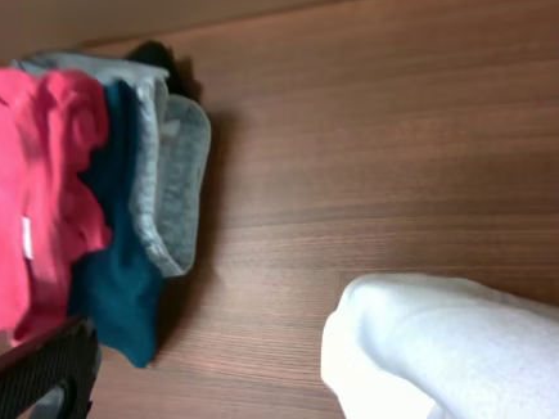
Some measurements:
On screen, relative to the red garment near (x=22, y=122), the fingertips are lower.
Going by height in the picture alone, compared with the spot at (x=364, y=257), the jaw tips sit lower.
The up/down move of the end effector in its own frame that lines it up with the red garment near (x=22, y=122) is 25 mm down.
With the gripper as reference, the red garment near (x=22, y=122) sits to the left.
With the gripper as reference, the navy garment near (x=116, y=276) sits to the left.
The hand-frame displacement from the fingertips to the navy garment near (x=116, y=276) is 163 mm to the left, 155 mm down and 218 mm forward.
